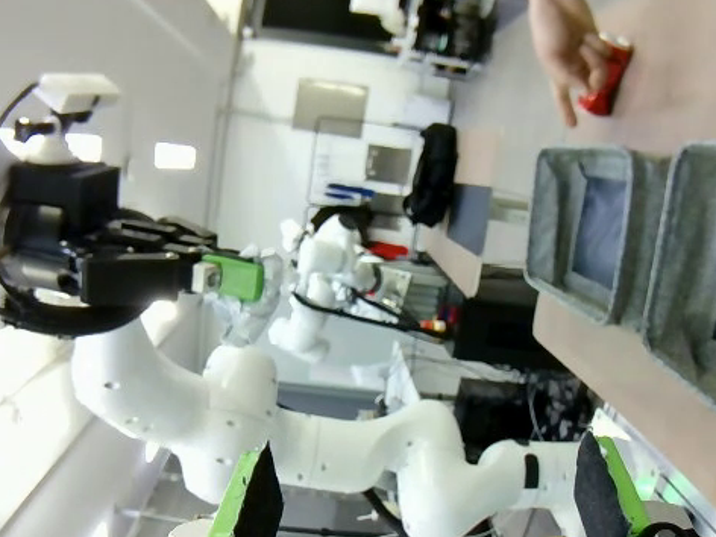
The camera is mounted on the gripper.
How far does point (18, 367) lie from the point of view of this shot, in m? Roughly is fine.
2.16 m

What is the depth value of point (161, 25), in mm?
3384 mm

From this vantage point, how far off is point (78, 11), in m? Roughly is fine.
2.33 m

